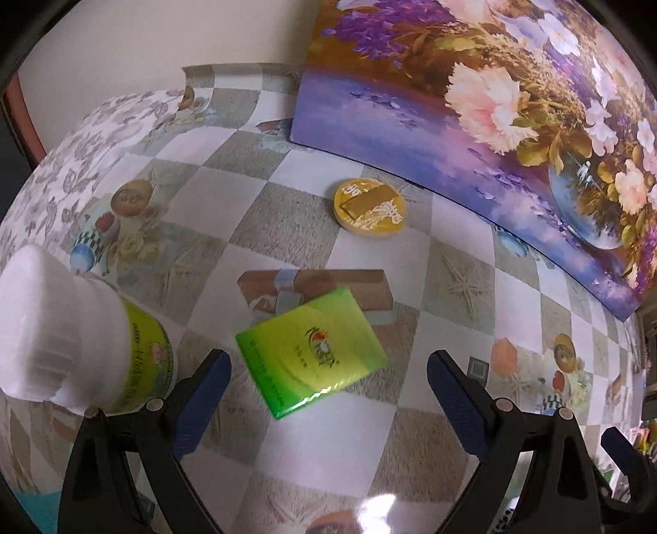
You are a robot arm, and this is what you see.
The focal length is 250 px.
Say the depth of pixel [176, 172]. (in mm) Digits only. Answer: 177
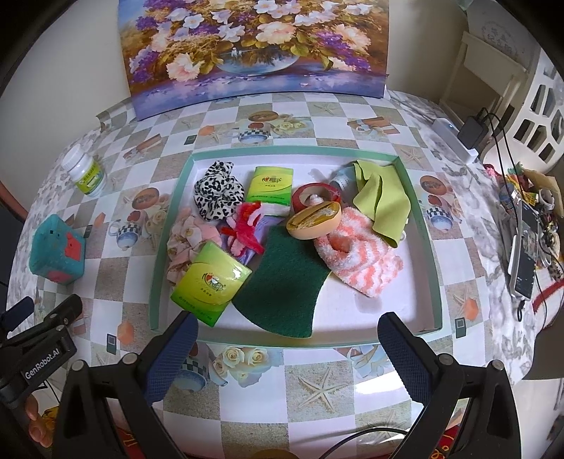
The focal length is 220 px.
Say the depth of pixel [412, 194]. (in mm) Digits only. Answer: 229
